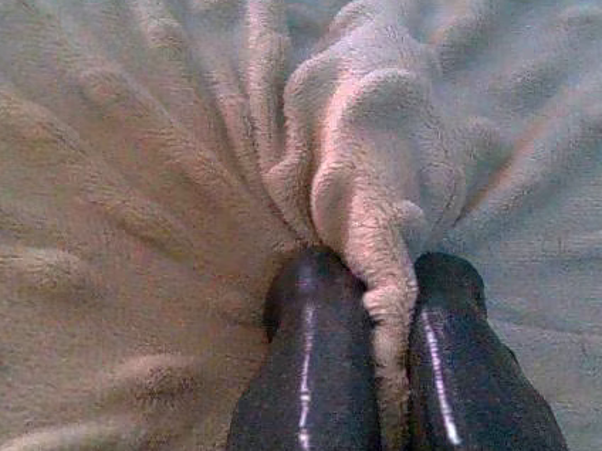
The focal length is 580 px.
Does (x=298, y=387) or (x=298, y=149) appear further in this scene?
(x=298, y=149)

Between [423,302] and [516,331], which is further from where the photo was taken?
[516,331]

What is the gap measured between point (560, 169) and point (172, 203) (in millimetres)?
70

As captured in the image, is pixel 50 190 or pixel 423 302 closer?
pixel 423 302

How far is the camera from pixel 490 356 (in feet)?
0.209

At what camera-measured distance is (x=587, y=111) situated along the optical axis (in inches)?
4.32

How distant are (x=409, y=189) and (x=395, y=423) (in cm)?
3.5

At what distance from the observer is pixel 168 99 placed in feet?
0.345

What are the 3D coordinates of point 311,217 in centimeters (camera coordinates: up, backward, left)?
(0.1, -9.4, -0.2)

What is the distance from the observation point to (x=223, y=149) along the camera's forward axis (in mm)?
104

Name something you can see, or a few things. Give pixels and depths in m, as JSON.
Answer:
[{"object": "pillow", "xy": [367, 182], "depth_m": 0.082}]

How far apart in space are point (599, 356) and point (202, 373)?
6.4cm

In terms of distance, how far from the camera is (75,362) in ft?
0.260

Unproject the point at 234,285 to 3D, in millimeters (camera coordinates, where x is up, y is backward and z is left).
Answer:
(-10, -94, 11)

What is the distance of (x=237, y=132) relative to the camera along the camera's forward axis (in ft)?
0.341

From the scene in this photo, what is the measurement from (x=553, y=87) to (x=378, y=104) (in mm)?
45

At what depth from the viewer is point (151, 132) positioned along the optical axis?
100mm

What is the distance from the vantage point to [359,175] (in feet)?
0.271
